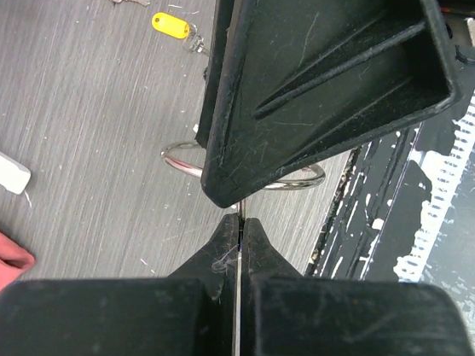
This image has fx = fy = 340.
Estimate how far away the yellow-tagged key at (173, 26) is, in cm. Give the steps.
Real size ≈ 5.0 cm
Edge pixels: (153, 18), (189, 33)
Size in the image = √((189 − 153)² + (33 − 18)²) = 39 px
Depth = focal length × real size / size in the image = 340 × 5.0 / 39 = 43.6 cm
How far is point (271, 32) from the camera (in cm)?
8.9
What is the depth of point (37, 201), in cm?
43.5
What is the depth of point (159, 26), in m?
0.412
